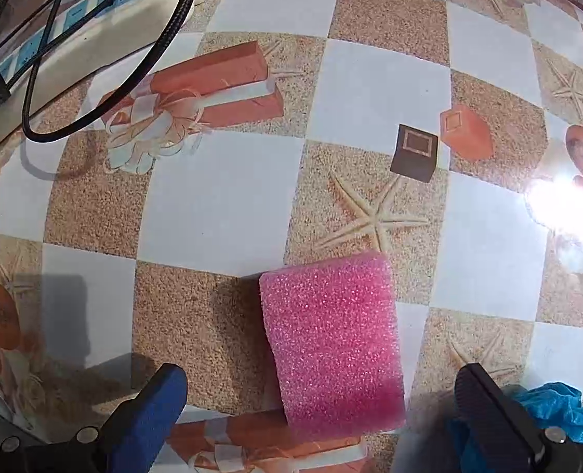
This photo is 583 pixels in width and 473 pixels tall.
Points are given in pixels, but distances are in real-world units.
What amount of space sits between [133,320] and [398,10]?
0.696 feet

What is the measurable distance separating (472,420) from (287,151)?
12.6 centimetres

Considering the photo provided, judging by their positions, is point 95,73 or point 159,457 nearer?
point 159,457

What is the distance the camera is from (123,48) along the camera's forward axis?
0.446 ft

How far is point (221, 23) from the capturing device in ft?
0.47

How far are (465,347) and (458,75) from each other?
0.454 feet

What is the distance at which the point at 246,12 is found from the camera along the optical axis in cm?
14.4

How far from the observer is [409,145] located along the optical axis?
5.20 inches

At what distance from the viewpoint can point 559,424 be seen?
2.92 inches

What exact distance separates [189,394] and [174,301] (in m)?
0.04

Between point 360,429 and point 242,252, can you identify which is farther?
point 242,252

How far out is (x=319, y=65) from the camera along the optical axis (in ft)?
0.45

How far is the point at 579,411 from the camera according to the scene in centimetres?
7.4

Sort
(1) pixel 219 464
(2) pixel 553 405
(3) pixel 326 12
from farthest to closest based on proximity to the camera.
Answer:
(3) pixel 326 12
(1) pixel 219 464
(2) pixel 553 405

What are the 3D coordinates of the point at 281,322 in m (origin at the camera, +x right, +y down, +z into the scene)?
(-0.004, 0.029, 0.107)

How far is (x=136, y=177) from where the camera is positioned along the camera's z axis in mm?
135

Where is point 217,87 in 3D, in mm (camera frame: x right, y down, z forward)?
(-36, -72, 138)

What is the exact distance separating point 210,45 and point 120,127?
0.200 feet

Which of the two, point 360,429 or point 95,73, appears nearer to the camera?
point 360,429

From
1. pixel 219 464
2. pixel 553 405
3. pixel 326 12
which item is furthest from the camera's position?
pixel 326 12

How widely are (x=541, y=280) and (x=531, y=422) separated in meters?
0.10

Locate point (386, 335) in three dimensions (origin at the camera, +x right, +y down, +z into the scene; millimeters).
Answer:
(33, 34, 103)

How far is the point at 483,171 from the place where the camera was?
0.13 m
